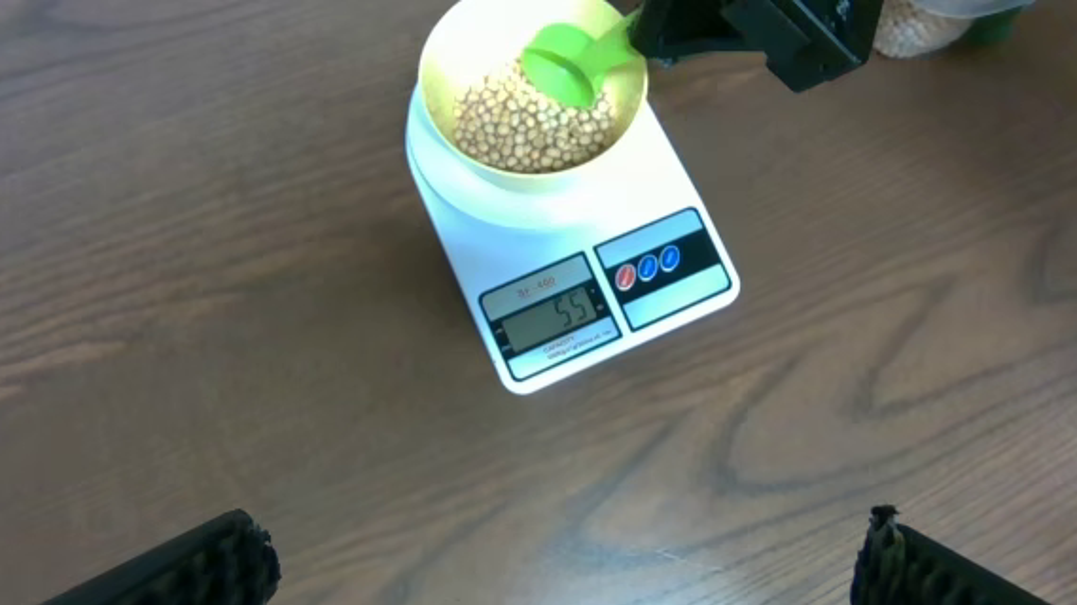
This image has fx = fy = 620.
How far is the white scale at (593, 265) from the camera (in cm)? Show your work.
Physical size ≈ 14.9 cm
Opposite edges: (447, 253), (674, 154)
Size in pixels = √((674 - 447)² + (253 - 154)²) = 248 px
Depth = focal length × physical size / size in pixels = 620 × 14.9 / 248 = 37.2 cm
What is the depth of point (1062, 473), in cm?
35.4
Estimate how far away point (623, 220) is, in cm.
36.3
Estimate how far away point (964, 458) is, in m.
0.355
